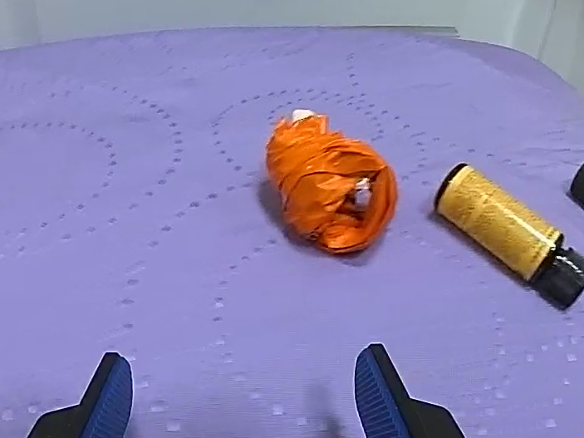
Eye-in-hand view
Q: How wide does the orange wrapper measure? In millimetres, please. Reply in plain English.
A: 54 mm or so.
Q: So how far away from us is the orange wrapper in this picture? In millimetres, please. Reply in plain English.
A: It's about 178 mm away.
